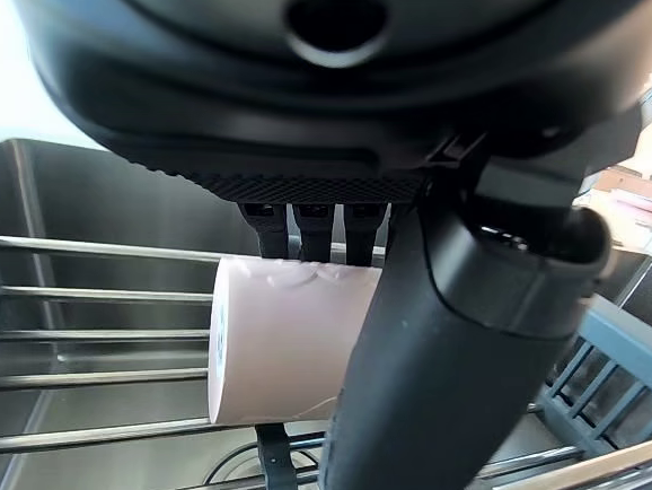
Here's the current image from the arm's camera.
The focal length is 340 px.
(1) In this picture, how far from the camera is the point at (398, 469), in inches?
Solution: 3 in.
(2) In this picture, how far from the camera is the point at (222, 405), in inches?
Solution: 5 in.
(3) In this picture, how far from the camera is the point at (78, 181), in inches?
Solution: 11 in.
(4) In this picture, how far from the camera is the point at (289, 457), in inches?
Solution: 5 in.
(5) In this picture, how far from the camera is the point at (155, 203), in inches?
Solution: 11 in.
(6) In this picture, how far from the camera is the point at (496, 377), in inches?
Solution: 2 in.
